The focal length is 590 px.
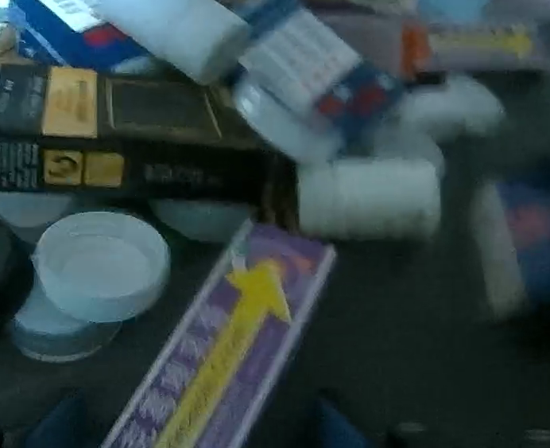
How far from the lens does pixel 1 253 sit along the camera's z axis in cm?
15.6

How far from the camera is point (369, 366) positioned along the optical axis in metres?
0.168

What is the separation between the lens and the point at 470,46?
11.16 inches

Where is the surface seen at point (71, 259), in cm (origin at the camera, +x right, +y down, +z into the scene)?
(-5.5, 1.0, 15.4)

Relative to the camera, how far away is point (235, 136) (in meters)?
0.178

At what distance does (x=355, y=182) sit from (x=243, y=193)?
0.118 ft

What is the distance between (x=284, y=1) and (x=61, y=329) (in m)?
0.139

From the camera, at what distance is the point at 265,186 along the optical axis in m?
0.187

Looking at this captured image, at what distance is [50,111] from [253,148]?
6.1 cm

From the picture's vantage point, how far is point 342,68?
7.98 inches

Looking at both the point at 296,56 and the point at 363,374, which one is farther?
the point at 296,56

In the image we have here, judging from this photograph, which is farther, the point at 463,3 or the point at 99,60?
the point at 463,3

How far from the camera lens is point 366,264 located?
0.194m

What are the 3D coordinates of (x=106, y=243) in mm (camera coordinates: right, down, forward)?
(-46, 5, 160)

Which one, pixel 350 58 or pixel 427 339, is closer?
pixel 427 339

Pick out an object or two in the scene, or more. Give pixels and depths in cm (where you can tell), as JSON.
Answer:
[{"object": "black-and-gold box", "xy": [123, 142], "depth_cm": 16.3}, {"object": "yellow arrow", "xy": [218, 381]}]

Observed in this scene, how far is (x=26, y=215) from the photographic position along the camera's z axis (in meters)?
0.175

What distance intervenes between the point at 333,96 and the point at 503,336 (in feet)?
0.315
